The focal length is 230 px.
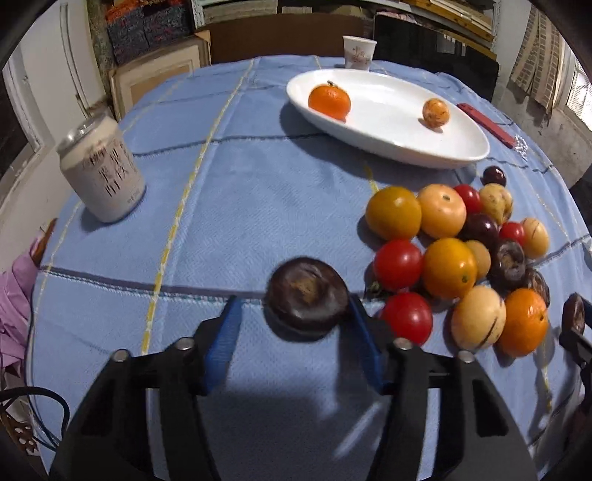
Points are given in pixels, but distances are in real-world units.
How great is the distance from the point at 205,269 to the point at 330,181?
11.6 cm

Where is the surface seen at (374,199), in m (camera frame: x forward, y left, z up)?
(0.133, -0.051, 0.027)

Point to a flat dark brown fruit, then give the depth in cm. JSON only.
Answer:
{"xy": [307, 300], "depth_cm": 10.5}

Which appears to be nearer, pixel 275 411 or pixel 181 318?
pixel 275 411

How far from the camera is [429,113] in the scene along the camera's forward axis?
211 mm

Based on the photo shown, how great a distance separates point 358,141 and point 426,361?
0.524ft

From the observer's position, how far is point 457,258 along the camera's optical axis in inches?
3.94

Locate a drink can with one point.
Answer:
(102,170)

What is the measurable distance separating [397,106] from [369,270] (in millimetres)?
269

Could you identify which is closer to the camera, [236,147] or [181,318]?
[181,318]

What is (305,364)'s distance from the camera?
4.21 inches

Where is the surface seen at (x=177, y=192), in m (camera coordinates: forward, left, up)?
(0.177, 0.100, 0.045)

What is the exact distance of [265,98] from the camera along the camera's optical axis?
0.904 ft

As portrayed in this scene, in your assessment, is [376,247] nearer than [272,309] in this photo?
No

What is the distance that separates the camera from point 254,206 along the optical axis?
0.540 feet

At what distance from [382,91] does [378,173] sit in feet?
0.678

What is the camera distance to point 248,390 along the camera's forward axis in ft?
0.326

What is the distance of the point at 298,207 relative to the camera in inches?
6.41

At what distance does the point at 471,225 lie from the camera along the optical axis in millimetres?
127
